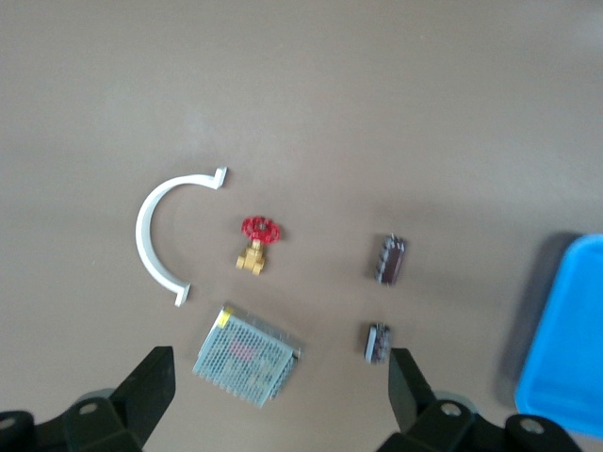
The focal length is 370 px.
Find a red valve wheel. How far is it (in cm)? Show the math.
Location: (258, 228)
Edges: (242, 223), (279, 235)
Size in pixels = √((279 − 242)² + (235 − 223)²) = 39 px
Real size ≈ 5.0 cm
Depth = focal length × real size ÷ size in pixels = 370 × 5.0 ÷ 39 = 47.4 cm
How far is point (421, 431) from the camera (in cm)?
9.3
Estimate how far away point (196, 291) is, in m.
0.526
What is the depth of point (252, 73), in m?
0.474
